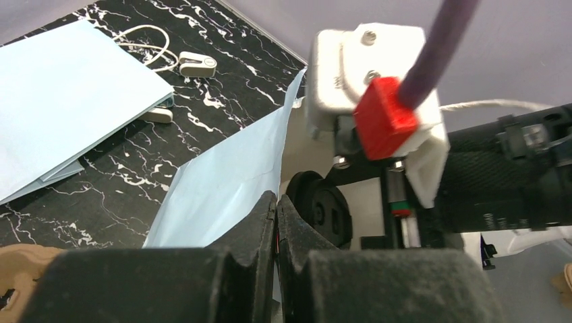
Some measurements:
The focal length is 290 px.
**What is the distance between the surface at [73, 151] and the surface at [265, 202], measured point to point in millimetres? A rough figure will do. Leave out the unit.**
359

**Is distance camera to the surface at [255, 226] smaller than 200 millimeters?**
Yes

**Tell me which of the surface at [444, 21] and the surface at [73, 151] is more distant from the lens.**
surface at [73, 151]

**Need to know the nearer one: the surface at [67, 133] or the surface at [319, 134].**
surface at [319, 134]

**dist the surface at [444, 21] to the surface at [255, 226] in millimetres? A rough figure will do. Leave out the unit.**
76

